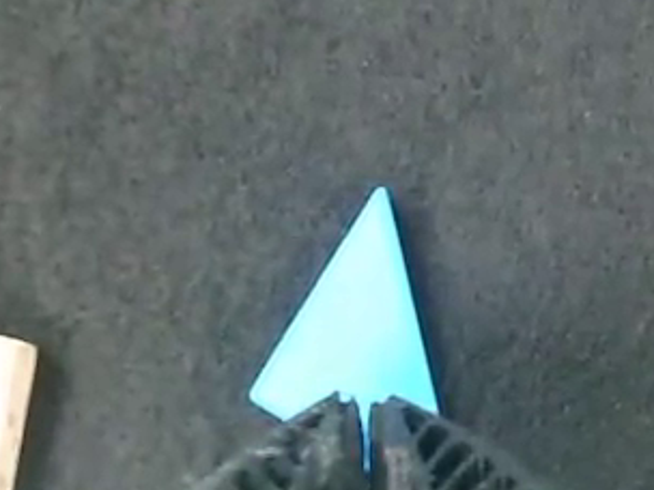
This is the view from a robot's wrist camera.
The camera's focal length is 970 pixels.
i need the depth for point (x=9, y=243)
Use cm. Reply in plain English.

About 14.8 cm from the camera.

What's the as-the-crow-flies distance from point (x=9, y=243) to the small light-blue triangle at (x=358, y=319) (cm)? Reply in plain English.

Roughly 5.1 cm in a straight line.

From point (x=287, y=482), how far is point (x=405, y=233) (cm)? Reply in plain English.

I'd say 4.8 cm.

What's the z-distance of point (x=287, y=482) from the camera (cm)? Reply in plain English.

Estimated at 11.0 cm.

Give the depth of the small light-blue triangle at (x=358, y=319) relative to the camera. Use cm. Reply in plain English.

About 14.0 cm from the camera.

